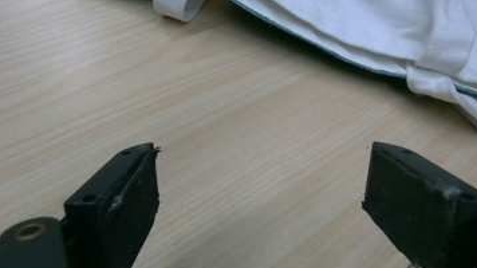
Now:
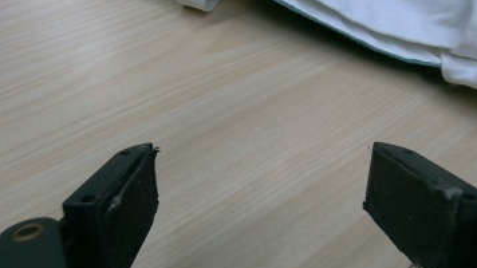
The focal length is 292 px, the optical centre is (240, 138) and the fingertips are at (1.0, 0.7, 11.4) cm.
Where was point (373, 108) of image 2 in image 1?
[343, 117]
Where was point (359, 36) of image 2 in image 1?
[331, 48]
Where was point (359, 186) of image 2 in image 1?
[329, 191]
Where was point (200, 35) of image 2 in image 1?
[178, 44]
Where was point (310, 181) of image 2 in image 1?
[281, 187]
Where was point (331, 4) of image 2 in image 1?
[304, 17]
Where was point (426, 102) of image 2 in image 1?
[393, 111]
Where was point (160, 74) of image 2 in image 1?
[137, 82]
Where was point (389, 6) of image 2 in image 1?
[359, 19]
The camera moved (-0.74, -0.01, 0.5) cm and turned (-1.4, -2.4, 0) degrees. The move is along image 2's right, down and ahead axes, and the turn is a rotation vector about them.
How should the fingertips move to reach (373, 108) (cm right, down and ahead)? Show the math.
Match in image 1: (343, 117)
Lens distortion: small
Corrected for the turn = (343, 117) rotated by (1.4, 2.4, 0) degrees = (357, 109)
Disparity in x = 357 − 373 = -16 px
Pixels from centre = 357 − 240 = 117 px
Depth = (focal length × move right − pixels from centre × move ahead) ÷ disparity = (292 × (-0.74) − 117 × 0.5) ÷ (-16) = (-216.08 − 58.5) ÷ (-16) = -274.58 ÷ (-16) = 17.2 cm
Right of the camera = (x − centre x) × depth ÷ focal length = (373 − 240) × 17.2 ÷ 292 = 7.8 cm
Down from the camera = (y − centre y) × depth ÷ focal length = (108 − 138) × 17.2 ÷ 292 = -1.8 cm
Offset = (right, down, depth) − fingertips = (7.8, -1.8, 17.2) − (1.0, 0.7, 11.4) = (6.8, -2.5, 5.8) cm
Between the fingers? no
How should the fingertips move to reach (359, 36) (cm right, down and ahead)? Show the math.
Match in image 1: (331, 48)
Lens distortion: small
Corrected for the turn = (331, 48) rotated by (1.4, 2.4, 0) degrees = (345, 39)
Disparity in x = 345 − 359 = -14 px
Pixels from centre = 345 − 240 = 105 px
Depth = (focal length × move right − pixels from centre × move ahead) ÷ disparity = (292 × (-0.74) − 105 × 0.5) ÷ (-14) = (-216.08 − 52.5) ÷ (-14) = -268.58 ÷ (-14) = 19.2 cm
Right of the camera = (x − centre x) × depth ÷ focal length = (359 − 240) × 19.2 ÷ 292 = 7.8 cm
Down from the camera = (y − centre y) × depth ÷ focal length = (36 − 138) × 19.2 ÷ 292 = -6.7 cm
Offset = (right, down, depth) − fingertips = (7.8, -6.7, 19.2) − (1.0, 0.7, 11.4) = (6.8, -7.4, 7.8) cm
Between the fingers? no
